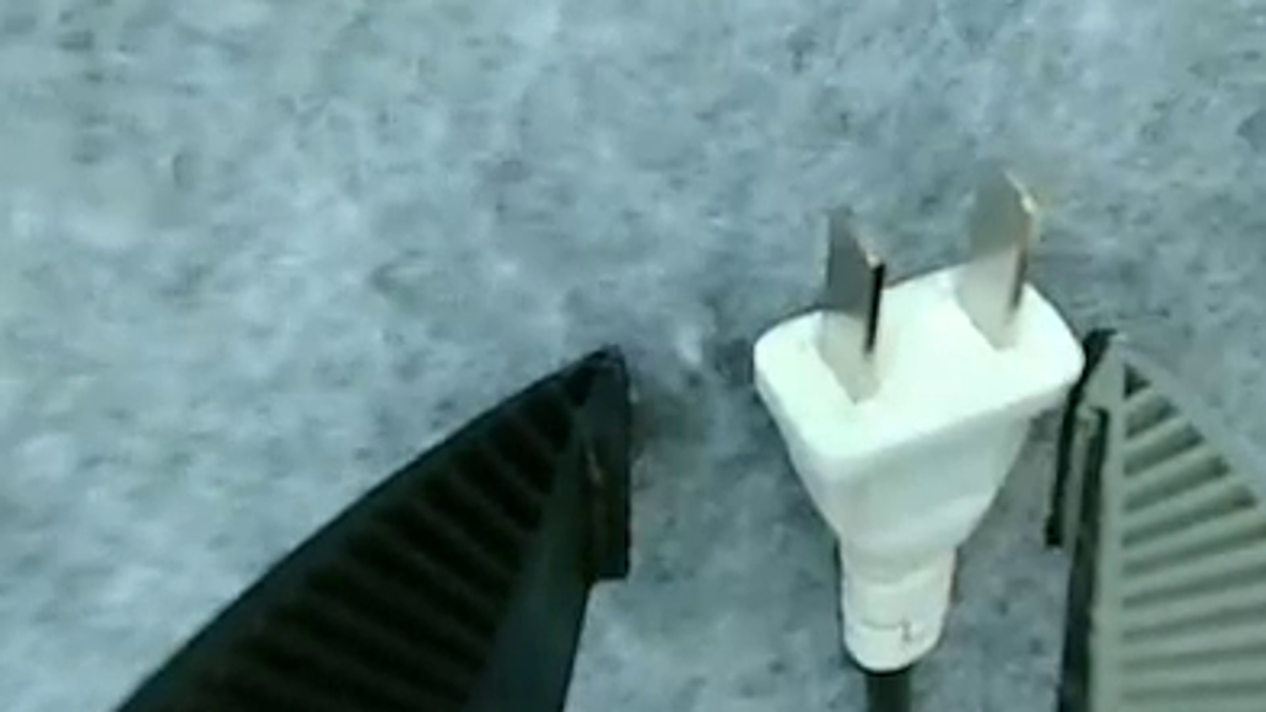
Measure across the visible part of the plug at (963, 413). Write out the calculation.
Real size ≈ 2.4 cm
Edges: (796, 468), (1080, 375)
Apparent size = √((1080 − 796)² + (468 − 375)²) = 299 px
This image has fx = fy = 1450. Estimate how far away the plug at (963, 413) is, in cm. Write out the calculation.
Depth = focal length × real size / apparent size = 1450 × 2.4 / 299 = 11.6 cm
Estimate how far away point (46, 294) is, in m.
0.102
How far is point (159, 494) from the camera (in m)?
0.113
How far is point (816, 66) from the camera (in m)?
0.106
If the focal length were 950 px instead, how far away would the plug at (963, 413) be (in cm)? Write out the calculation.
Depth = focal length × real size / apparent size = 950 × 2.4 / 299 = 7.6 cm
